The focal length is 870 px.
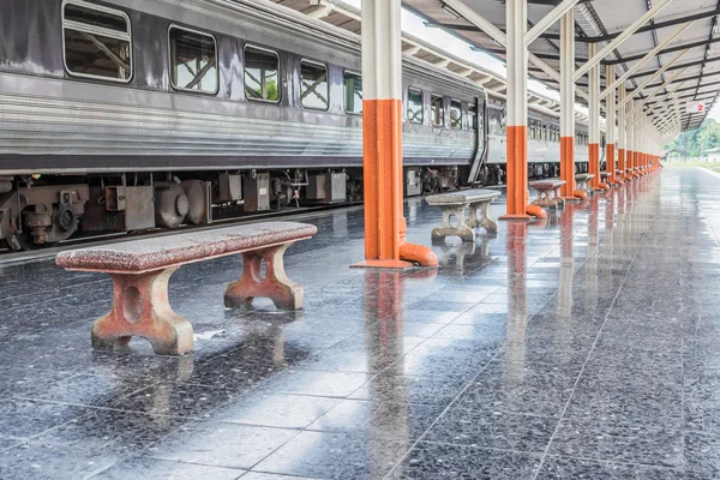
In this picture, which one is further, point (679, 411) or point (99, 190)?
point (99, 190)

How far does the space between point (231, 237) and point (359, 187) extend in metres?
15.0

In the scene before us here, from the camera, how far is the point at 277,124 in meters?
14.1

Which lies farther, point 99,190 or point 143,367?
point 99,190

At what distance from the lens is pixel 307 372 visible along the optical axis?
4637 mm

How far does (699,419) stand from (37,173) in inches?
316

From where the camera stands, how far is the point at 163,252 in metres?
5.07

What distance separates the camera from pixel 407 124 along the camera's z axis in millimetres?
19875

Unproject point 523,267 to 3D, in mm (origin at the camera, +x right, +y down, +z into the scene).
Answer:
(1672, 276, 8859)

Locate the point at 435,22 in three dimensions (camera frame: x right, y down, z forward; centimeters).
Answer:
(188, -545, 2170)

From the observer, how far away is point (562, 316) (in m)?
6.13

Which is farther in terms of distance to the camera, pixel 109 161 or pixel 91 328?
pixel 109 161

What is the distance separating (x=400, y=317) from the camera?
620 cm

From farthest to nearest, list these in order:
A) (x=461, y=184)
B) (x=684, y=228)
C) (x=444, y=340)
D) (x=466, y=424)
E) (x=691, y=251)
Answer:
(x=461, y=184), (x=684, y=228), (x=691, y=251), (x=444, y=340), (x=466, y=424)

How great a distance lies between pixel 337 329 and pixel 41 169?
17.7ft

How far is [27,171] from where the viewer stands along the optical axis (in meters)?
9.53

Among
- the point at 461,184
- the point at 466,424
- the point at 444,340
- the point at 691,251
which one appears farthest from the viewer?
the point at 461,184

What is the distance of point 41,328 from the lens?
5.94 m

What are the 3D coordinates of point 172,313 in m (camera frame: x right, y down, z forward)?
(-1.13, 0.45, 5.23)

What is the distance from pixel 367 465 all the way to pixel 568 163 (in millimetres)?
19503

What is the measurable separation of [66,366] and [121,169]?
641 cm

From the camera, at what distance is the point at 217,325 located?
5.96 m

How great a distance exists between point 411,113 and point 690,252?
11.0 m
